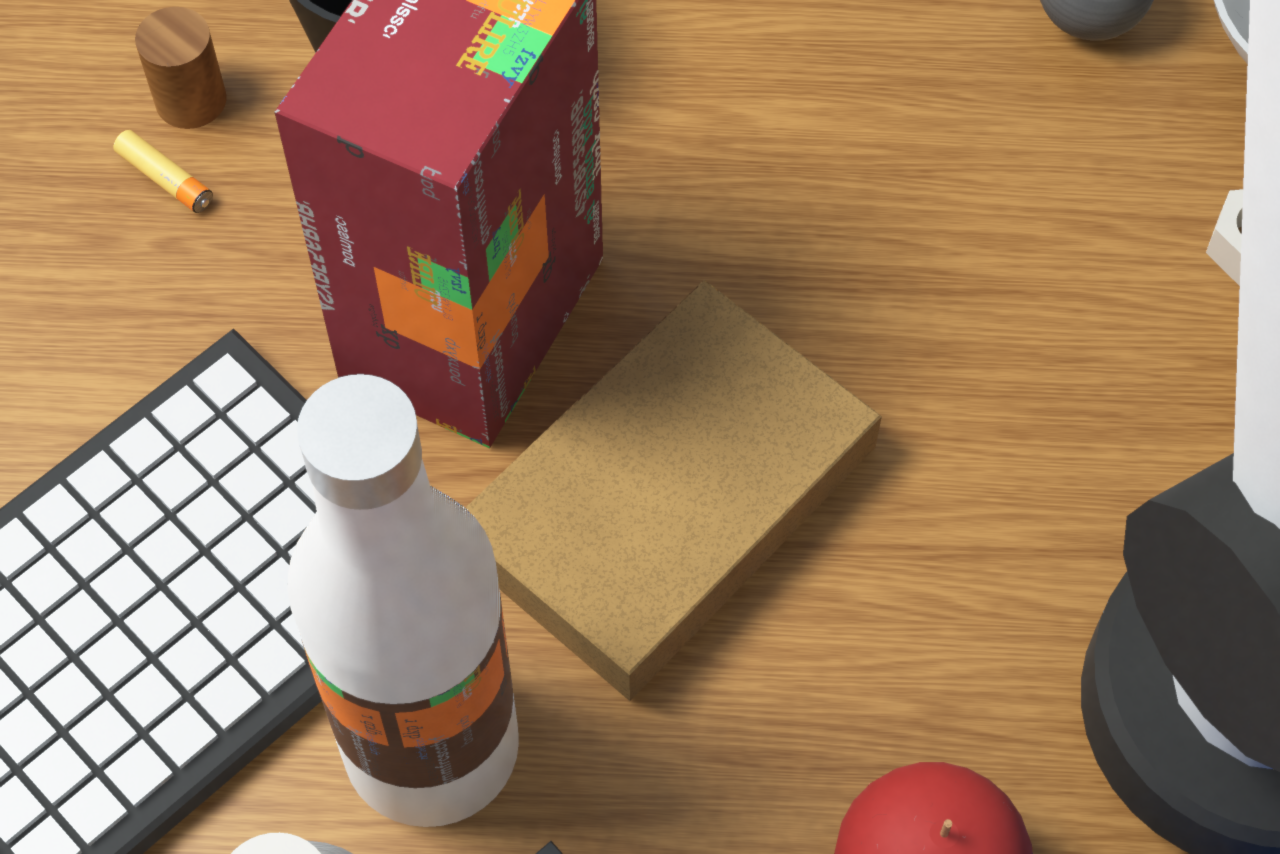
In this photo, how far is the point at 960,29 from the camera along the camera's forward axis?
0.92 m

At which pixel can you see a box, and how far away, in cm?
[449, 193], 68.8 cm

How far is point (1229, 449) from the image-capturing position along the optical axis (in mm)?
834

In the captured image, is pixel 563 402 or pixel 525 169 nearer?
pixel 525 169

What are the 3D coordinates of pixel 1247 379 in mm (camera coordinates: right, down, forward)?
(162, -13, 614)

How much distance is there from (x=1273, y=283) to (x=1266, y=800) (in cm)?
22.8

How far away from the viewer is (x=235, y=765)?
2.523 feet

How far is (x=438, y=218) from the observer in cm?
70.4

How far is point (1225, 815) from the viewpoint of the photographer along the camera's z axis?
73.4 centimetres

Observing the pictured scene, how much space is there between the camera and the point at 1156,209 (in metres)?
0.88

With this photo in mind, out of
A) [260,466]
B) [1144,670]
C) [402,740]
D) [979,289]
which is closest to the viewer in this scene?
[402,740]

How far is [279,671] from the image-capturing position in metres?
0.78

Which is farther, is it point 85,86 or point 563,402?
point 85,86

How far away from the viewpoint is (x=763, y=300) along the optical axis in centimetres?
86.3

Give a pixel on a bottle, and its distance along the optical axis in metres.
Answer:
(400, 613), 0.630 metres

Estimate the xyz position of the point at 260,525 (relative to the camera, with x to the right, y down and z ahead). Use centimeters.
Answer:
(-13.3, 3.4, 80.4)

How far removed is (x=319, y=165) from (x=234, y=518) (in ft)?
0.49

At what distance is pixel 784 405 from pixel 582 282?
97 millimetres

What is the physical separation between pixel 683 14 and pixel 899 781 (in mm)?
349
